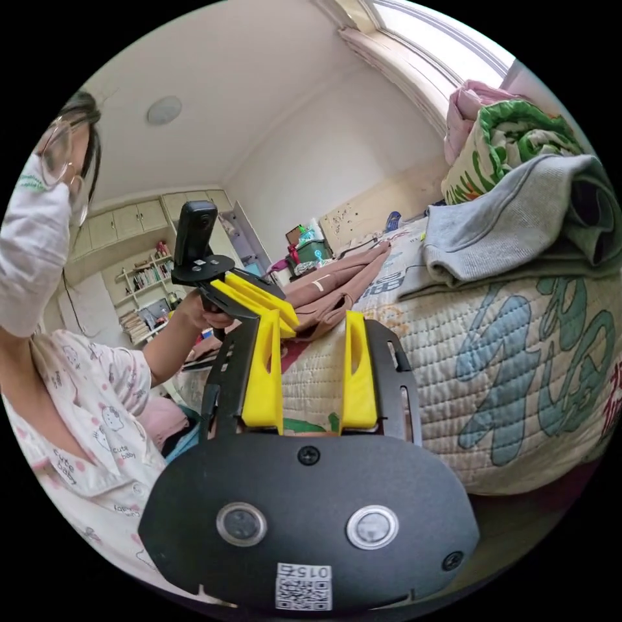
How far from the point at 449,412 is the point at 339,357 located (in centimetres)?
12.6

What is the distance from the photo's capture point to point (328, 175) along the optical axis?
2513 millimetres

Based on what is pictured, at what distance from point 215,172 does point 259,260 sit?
7.568 feet

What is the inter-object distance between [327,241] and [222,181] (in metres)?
3.09

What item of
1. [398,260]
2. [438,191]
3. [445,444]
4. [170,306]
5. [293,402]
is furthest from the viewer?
[170,306]

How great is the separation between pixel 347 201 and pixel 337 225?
42.5cm

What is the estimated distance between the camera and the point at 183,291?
3026 millimetres

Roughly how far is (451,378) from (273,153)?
4.22 m

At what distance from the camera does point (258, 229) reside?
3569 mm

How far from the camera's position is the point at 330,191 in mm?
2629

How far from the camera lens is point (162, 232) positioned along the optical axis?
2.54 metres

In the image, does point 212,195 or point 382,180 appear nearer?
point 382,180

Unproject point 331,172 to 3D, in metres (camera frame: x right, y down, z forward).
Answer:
(0.316, -2.361, 2.475)

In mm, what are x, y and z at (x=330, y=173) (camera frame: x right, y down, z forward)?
(306, -2343, 2490)

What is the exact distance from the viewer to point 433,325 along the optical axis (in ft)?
0.49

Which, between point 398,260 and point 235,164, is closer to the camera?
point 398,260

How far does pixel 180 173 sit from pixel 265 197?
6.133ft

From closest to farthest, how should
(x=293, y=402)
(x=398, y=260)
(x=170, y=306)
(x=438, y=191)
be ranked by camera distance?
(x=293, y=402) < (x=398, y=260) < (x=438, y=191) < (x=170, y=306)

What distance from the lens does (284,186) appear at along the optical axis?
2.94m

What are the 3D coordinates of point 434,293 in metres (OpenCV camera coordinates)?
(0.133, -0.025, 0.174)

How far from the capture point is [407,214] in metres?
2.17

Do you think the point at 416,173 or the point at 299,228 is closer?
the point at 416,173

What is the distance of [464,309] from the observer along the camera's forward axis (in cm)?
13.3
